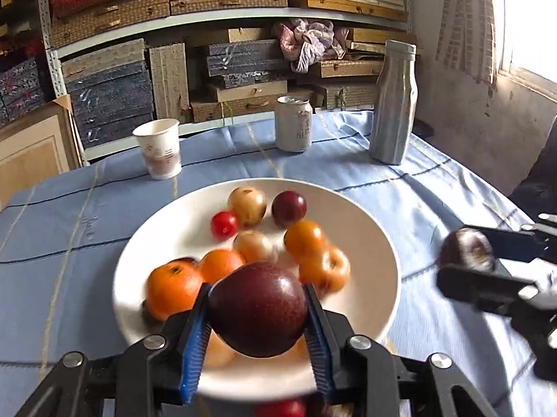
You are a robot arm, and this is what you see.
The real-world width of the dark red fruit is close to 3.8 cm.
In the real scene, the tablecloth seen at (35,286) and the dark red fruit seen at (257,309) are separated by 32.0 cm, point to point.
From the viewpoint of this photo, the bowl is 25.8 cm away.
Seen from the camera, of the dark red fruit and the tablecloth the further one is the tablecloth.
